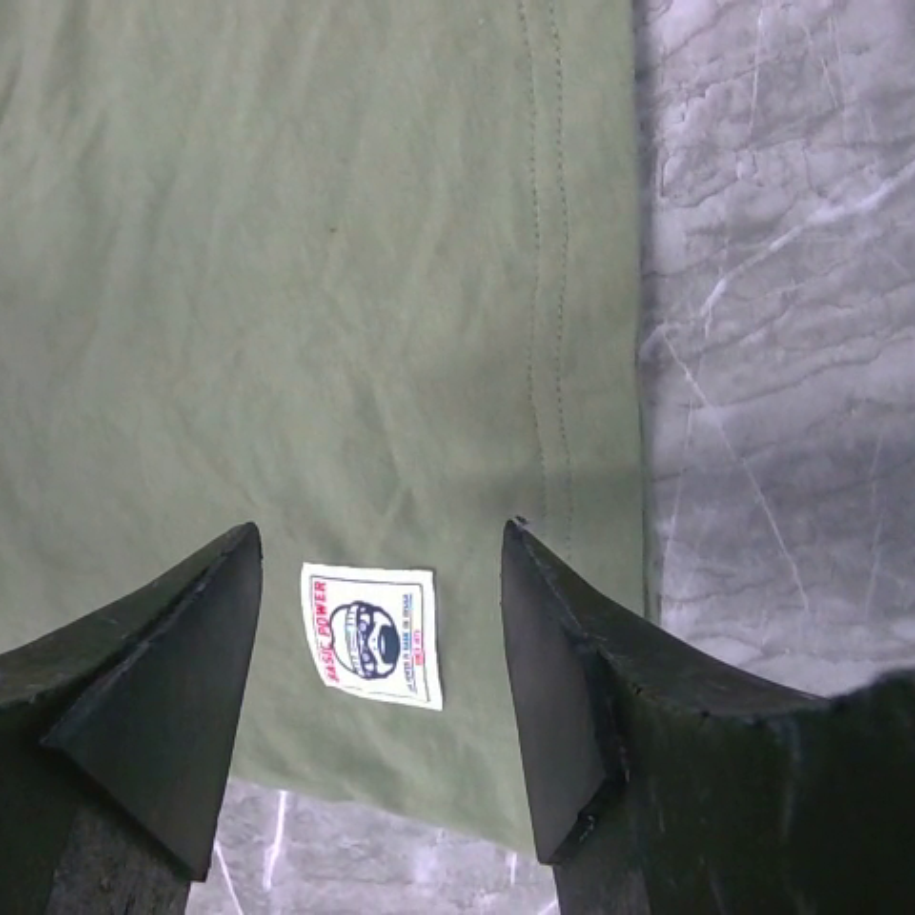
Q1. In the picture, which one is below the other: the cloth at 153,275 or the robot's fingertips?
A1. In the picture, the robot's fingertips are below the cloth at 153,275.

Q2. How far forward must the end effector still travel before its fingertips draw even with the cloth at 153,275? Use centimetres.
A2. Around 9.7 cm to go.

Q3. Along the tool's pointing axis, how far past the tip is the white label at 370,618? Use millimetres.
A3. The white label at 370,618 is 17 mm ahead.

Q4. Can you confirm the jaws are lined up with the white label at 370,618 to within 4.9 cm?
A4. no

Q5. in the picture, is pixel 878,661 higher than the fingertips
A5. No.

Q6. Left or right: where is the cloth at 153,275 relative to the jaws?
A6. Left!

